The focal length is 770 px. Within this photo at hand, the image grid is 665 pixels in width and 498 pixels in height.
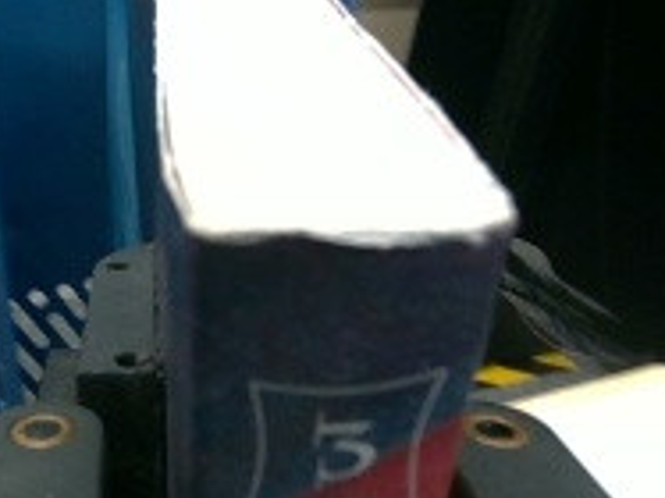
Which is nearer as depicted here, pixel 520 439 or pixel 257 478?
pixel 257 478

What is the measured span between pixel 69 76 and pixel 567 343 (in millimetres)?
1506

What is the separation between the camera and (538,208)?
5.116 feet

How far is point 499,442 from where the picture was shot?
0.248 feet

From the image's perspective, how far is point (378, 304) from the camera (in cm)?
5.0

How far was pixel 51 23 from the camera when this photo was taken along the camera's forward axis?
0.715 ft

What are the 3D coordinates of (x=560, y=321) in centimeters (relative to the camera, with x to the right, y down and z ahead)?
(42.9, 14.3, 163.3)

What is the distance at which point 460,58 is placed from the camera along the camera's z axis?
56.66 inches

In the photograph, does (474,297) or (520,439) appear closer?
(474,297)

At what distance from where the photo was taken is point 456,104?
1493 millimetres

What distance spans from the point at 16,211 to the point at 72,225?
2.1cm

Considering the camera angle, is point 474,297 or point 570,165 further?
point 570,165

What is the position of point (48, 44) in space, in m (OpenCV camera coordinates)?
(-0.085, -0.062, 0.220)

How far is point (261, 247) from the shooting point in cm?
4.6

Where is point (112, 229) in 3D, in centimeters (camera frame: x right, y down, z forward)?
(-7.8, -0.7, 26.4)

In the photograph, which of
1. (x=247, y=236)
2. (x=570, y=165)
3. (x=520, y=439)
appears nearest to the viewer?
(x=247, y=236)

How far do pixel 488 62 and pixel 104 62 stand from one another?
4.206 feet

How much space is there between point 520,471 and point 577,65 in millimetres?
1387

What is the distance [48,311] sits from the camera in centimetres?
27.0

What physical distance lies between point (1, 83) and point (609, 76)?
4.111 feet

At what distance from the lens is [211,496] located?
5.6 centimetres

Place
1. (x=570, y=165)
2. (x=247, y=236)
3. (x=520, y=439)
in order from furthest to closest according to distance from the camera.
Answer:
(x=570, y=165), (x=520, y=439), (x=247, y=236)

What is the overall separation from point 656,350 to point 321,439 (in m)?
1.50
